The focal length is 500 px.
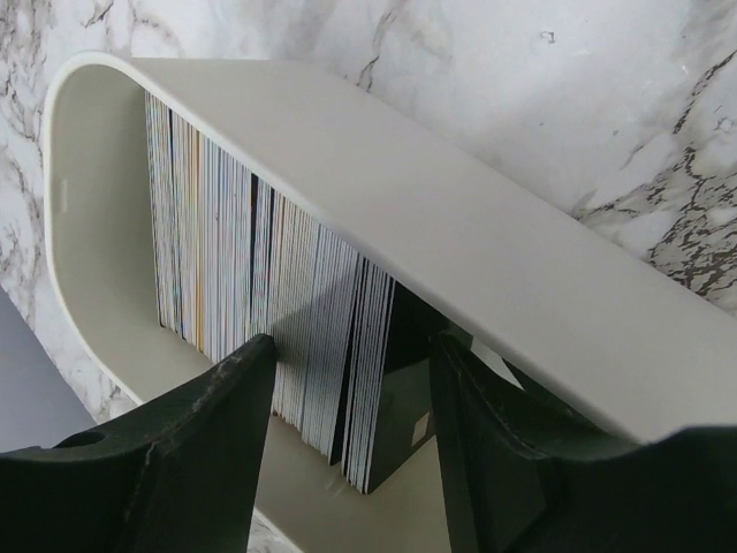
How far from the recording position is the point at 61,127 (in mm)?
133

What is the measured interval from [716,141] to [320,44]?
12.3 centimetres

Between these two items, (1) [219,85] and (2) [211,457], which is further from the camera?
(1) [219,85]

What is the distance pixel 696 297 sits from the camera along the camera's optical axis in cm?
13.2

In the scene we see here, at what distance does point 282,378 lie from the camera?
15.4 cm

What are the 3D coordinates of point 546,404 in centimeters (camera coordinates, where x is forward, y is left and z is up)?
(9.0, -3.3, -2.3)

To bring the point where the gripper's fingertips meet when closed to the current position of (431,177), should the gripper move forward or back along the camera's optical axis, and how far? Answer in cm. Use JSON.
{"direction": "back", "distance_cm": 2.2}

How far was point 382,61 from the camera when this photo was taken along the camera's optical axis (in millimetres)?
162

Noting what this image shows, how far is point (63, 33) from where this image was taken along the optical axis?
0.798 feet

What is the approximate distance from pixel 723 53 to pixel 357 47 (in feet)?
0.338

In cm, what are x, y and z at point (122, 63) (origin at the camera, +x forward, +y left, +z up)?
(11.4, 5.6, 4.8)

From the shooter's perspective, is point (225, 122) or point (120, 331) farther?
point (120, 331)

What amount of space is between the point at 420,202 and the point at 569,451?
0.064 meters

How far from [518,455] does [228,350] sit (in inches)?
4.76

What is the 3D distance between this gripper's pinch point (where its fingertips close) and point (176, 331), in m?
0.069

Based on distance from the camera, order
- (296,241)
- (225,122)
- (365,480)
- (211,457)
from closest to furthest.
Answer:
(211,457), (225,122), (296,241), (365,480)

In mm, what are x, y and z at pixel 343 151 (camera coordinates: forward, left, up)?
(119, 6, 30)

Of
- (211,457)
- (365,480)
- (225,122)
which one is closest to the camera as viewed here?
(211,457)

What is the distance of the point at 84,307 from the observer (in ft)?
0.536

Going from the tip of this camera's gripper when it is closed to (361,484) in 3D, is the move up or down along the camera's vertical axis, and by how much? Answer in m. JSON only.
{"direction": "down", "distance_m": 0.044}

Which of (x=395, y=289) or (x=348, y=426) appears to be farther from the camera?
(x=348, y=426)

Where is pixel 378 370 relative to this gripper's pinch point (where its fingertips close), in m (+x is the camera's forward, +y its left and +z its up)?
(-0.016, -0.007, -0.004)

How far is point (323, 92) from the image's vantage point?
0.149 metres

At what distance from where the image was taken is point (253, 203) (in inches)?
5.26

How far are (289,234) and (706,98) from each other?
109mm

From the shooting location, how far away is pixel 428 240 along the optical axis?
0.100 m

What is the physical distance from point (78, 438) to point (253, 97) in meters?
0.087
